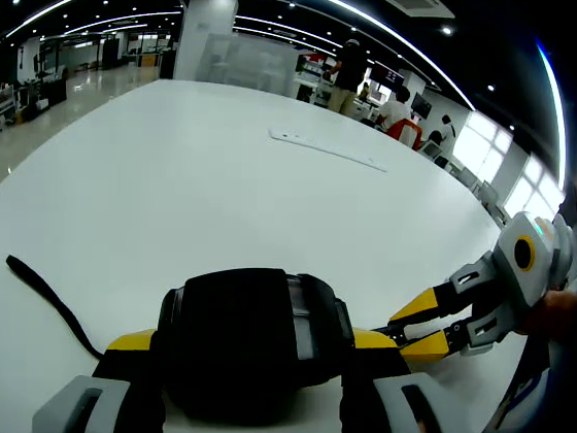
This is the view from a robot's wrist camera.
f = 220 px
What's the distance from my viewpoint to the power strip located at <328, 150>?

42.6 centimetres.

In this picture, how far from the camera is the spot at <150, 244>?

15.5 centimetres.

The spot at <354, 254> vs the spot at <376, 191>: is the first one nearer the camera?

Yes.

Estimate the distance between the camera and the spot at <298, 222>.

23.2 centimetres.

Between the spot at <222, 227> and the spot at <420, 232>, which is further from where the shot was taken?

The spot at <420, 232>.

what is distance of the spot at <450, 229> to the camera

35.3 centimetres.

